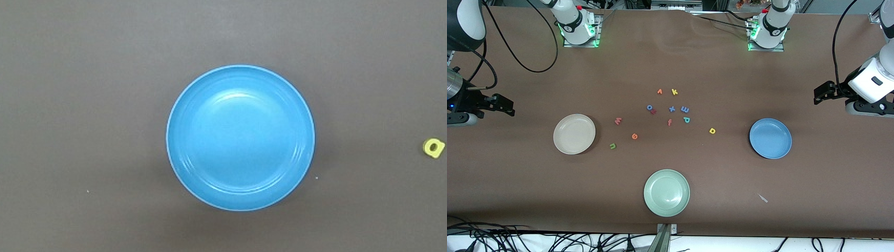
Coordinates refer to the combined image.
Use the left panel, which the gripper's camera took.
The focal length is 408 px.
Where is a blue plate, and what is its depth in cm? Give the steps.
Location: (239, 137)
Edge pixels: (166, 138), (315, 138)
Size in the image = 315 - 166 = 149 px
Real size ≈ 20.0 cm
Distance = focal length * real size / size in the image = 408 * 20.0 / 149 = 54.8 cm
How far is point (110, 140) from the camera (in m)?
0.572
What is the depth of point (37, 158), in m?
0.577
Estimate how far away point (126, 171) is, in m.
0.577
